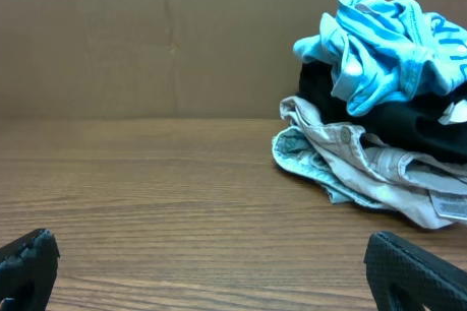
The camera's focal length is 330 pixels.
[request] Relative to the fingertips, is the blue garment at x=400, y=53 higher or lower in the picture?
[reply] higher
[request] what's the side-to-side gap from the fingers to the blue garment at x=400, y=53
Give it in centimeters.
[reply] 18.1 cm to the right
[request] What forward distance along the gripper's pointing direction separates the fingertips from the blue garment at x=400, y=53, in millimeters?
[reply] 246 mm
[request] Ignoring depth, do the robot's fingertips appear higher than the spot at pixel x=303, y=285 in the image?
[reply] yes
